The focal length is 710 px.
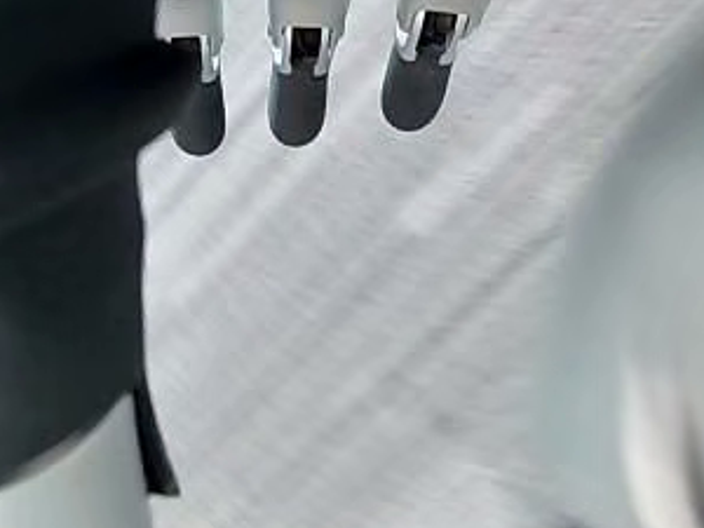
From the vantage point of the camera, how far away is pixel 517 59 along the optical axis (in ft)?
1.97

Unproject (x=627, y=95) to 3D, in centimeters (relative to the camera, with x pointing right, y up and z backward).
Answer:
(20.8, 13.1, -57.2)

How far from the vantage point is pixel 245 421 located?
2.202ft

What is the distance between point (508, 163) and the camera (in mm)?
600

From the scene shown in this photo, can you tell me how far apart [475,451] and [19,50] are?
0.59 meters

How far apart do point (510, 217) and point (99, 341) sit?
560 mm

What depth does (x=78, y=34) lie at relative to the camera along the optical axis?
4.5 cm

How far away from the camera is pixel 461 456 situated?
23.74 inches

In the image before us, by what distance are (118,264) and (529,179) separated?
1.842 ft

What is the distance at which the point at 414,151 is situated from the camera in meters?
0.63

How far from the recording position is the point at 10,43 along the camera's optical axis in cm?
4.2

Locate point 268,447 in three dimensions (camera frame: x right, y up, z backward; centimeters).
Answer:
(-7.8, -16.6, -66.2)

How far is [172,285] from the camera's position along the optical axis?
27.90 inches

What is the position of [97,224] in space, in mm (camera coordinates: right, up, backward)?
(-20, 3, -55)

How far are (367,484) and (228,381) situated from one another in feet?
0.51

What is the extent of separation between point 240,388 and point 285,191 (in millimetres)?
190

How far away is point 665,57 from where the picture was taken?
564mm
